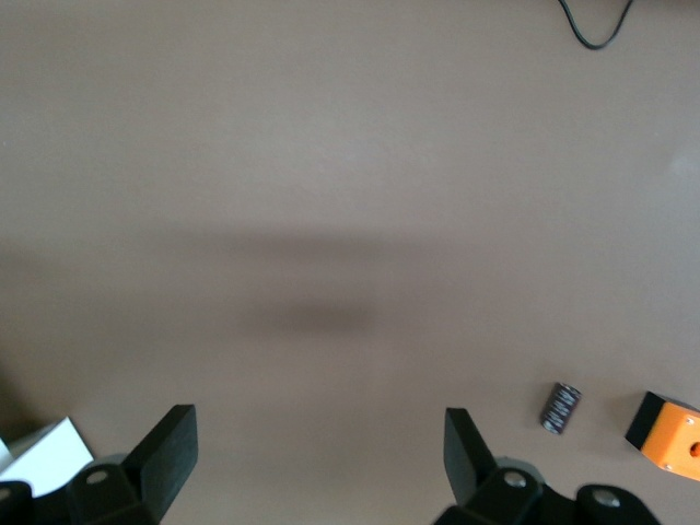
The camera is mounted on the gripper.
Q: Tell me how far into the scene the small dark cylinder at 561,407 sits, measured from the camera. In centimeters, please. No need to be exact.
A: 55 centimeters, roughly.
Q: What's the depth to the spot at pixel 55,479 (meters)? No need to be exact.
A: I'd say 0.48 meters.
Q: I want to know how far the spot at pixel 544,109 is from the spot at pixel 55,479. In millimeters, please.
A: approx 717 millimeters
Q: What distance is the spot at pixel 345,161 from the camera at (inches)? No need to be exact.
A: Close to 20 inches.
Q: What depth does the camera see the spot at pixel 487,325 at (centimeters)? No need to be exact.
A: 55 centimeters or so.
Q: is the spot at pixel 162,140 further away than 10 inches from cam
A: yes
